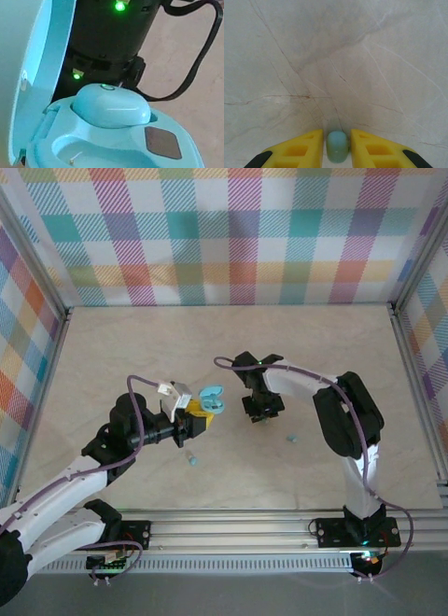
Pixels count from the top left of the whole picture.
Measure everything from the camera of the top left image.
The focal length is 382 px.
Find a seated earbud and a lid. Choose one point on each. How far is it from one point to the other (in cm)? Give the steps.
Seated earbud: pixel (113, 105), depth ≈ 9.6 cm
Lid: pixel (18, 66), depth ≈ 6.5 cm
Gap across the image ≈ 1.9 cm
Depth gap = 9.6 - 6.5 = 3.1 cm
Distance = sqrt(gap across the image^2 + depth gap^2) = sqrt(1.9^2 + 3.1^2) = 3.6 cm
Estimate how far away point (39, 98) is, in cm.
10.6
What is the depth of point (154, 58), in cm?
50.3
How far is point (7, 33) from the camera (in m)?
0.07
